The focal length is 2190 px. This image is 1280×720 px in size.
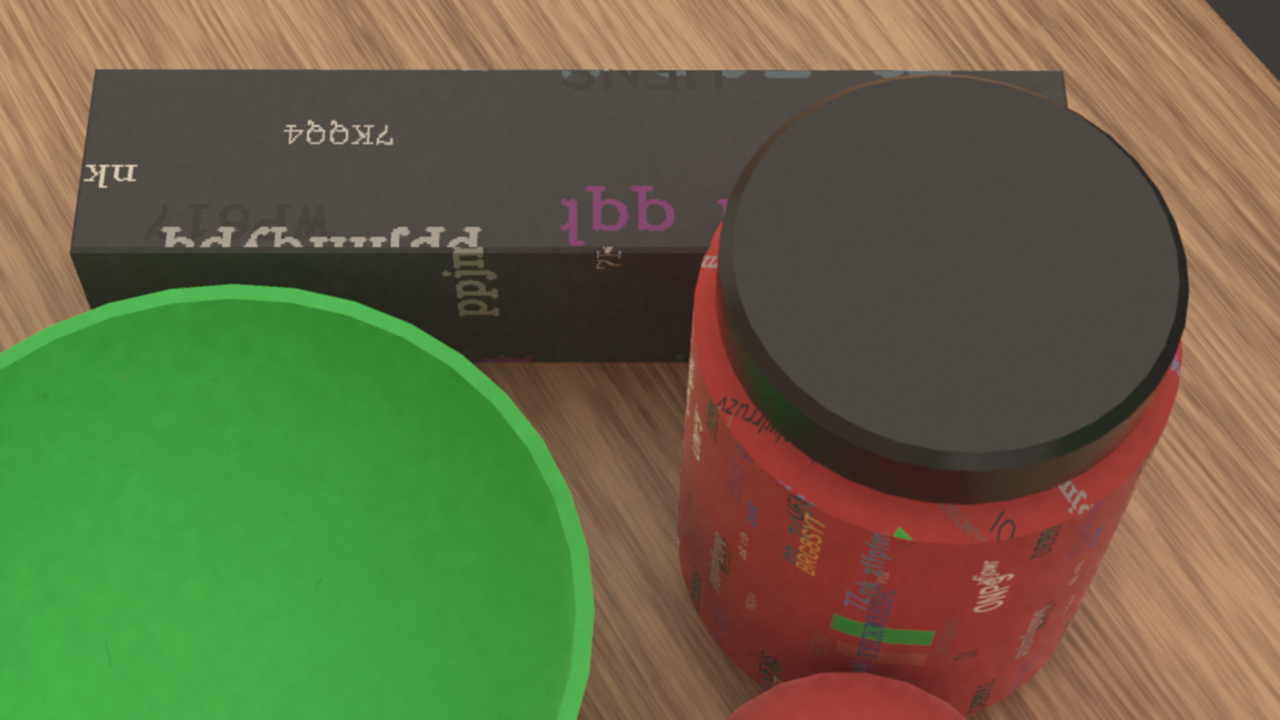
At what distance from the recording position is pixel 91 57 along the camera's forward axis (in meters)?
0.481

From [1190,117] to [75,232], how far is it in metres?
0.238

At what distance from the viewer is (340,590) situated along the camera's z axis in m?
0.413

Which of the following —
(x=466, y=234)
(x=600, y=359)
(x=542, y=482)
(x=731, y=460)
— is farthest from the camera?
(x=600, y=359)

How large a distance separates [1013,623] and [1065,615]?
0.023 meters

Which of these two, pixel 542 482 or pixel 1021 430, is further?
pixel 542 482

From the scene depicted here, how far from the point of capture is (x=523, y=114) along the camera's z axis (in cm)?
42.3

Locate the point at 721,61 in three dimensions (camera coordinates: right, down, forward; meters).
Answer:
(0.018, -0.066, 0.483)

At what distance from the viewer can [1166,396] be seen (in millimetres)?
344

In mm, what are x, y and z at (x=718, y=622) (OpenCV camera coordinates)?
(14, 48, 400)

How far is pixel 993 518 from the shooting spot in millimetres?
331

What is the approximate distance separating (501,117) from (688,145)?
37 mm

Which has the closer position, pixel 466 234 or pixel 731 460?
pixel 731 460

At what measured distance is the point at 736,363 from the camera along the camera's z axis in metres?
0.335

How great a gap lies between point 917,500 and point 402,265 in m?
0.126

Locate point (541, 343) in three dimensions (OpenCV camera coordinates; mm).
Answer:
(-20, -3, 437)

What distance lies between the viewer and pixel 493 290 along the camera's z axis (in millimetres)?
419

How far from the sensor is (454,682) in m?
0.400

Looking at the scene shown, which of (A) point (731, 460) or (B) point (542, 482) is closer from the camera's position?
(A) point (731, 460)

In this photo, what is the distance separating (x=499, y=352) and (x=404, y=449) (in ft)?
0.138

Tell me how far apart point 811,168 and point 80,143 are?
0.639 ft

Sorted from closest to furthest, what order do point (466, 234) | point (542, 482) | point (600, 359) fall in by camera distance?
1. point (542, 482)
2. point (466, 234)
3. point (600, 359)

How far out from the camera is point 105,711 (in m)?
0.401
